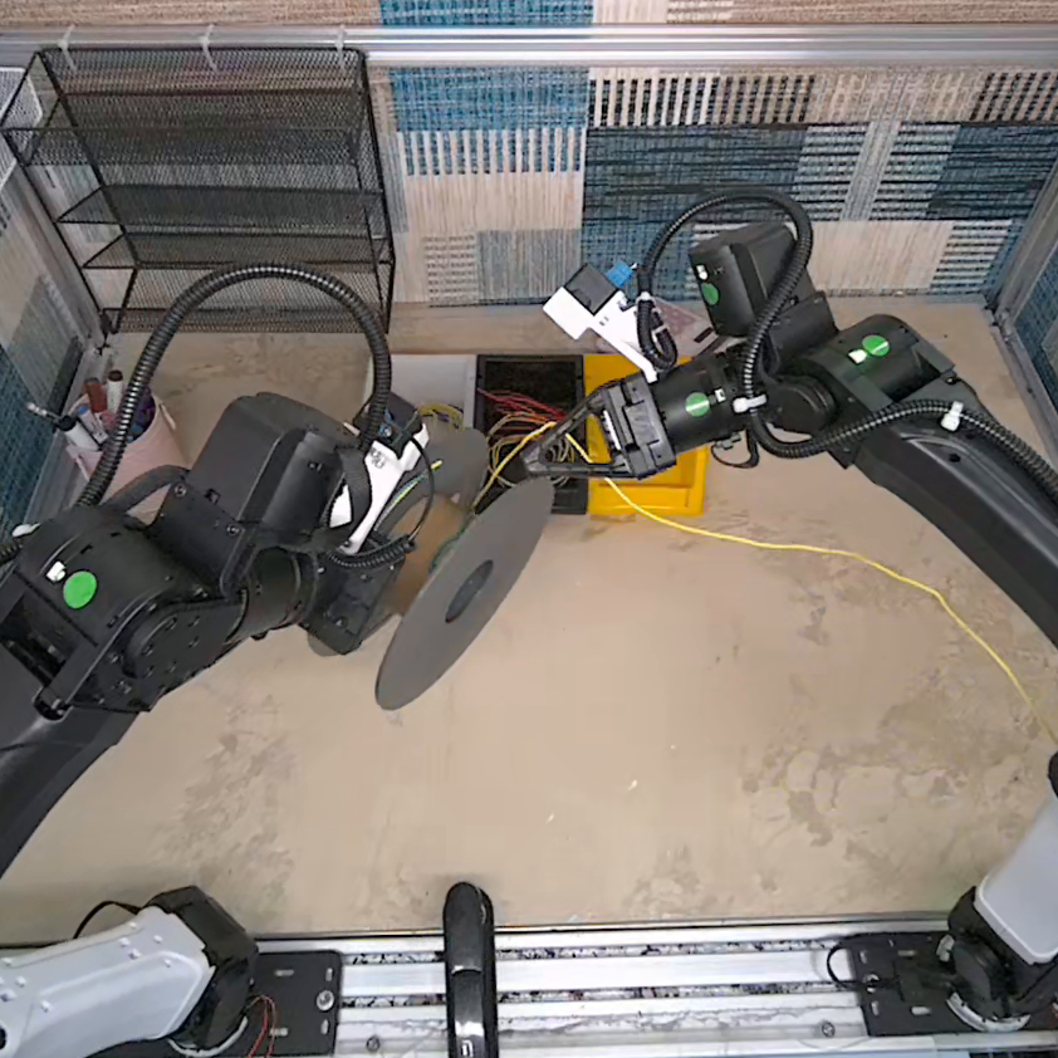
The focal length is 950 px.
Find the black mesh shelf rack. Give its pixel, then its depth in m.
(148, 158), 1.085 m
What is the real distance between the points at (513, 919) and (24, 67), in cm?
89.6
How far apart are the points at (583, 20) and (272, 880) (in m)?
0.86
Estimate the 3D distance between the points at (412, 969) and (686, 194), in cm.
86.5
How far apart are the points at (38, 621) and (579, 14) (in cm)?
80.2
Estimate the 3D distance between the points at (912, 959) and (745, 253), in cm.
58.6
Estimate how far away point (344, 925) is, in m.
0.78
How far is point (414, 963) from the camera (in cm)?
77.3
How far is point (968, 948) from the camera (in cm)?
66.0
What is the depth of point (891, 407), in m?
0.53
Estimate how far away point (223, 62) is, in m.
0.95
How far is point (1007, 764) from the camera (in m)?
0.87
